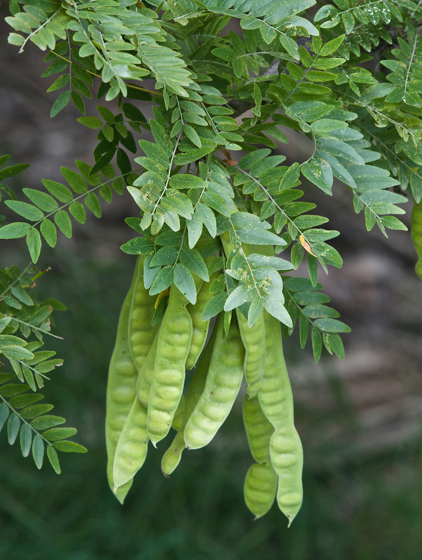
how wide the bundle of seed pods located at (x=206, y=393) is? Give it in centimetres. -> 18
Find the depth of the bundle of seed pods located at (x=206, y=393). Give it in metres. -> 0.53
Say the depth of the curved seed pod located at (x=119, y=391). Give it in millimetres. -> 585
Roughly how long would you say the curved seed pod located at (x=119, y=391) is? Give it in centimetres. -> 19
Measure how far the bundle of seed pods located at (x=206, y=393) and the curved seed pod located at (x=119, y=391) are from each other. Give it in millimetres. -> 91
